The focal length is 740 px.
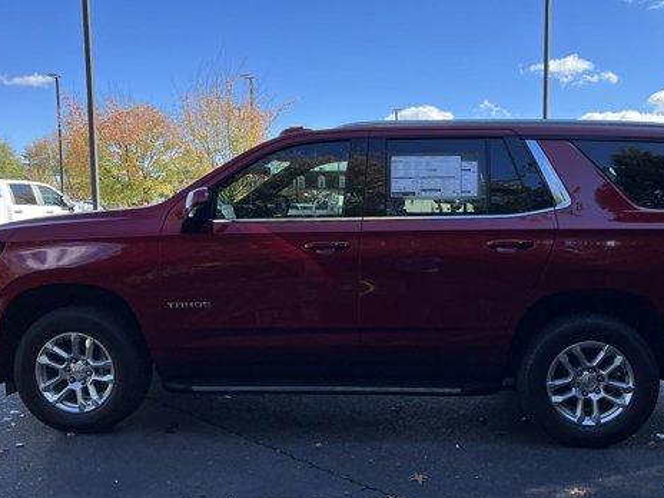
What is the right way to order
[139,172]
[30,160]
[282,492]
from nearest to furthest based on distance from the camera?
[282,492] → [139,172] → [30,160]

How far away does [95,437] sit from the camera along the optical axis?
485cm

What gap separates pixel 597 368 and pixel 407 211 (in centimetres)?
152

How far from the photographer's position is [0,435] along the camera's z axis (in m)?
4.95

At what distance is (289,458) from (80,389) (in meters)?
1.47

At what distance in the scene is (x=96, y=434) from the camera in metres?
4.89

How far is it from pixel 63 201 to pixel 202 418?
53.9 feet

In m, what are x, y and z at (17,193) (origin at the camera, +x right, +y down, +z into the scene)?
(-7.77, -1.36, 18.92)

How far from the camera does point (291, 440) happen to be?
475 cm

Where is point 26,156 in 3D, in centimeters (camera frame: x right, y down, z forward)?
(-2723, -821, 6822)

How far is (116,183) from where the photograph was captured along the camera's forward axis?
88.0ft

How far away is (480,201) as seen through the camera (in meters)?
4.46

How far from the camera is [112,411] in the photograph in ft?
15.8

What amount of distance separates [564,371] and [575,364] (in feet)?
0.27

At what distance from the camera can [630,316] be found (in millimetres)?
4546

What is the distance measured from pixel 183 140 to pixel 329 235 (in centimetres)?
2393

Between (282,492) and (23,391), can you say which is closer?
(282,492)

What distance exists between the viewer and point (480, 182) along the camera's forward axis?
4.48 metres

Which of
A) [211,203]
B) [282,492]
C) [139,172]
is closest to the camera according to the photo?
[282,492]

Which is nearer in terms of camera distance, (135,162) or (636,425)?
(636,425)

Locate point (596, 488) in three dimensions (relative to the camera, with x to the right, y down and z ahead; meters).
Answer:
(1.42, 1.29, 3.86)

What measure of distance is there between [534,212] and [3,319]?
3389 mm

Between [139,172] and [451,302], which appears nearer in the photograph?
[451,302]
